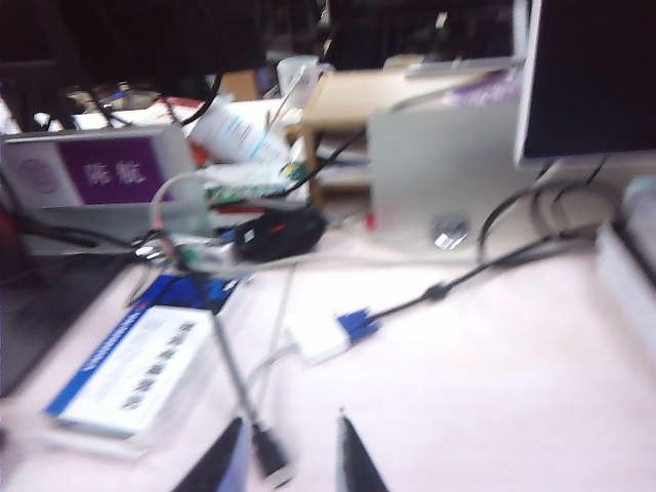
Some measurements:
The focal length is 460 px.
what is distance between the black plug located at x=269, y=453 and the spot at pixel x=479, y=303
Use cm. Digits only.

24.7

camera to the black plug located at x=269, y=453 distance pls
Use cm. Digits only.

33.9

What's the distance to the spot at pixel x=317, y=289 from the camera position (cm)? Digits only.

51.1

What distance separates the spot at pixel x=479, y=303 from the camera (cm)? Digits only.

46.5

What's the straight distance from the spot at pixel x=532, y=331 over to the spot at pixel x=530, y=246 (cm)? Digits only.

11.8

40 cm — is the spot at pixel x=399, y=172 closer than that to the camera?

no

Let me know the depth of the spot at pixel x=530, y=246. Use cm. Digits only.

50.9

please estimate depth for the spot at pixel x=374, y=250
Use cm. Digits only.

56.0

